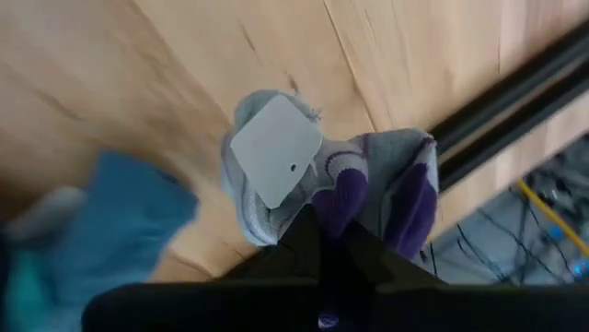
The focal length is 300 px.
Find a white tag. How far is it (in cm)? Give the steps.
Position in the image: (277, 142)
Opposite edges: (247, 179), (308, 119)
Apparent size = √((308 - 247)² + (179 - 119)²) = 86 px
Physical size ≈ 3.0 cm
Distance from the camera = focal length × physical size / apparent size = 300 × 3.0 / 86 = 10.5 cm
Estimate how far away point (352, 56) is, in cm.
18.6
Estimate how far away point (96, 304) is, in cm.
3.5
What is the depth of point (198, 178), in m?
0.20
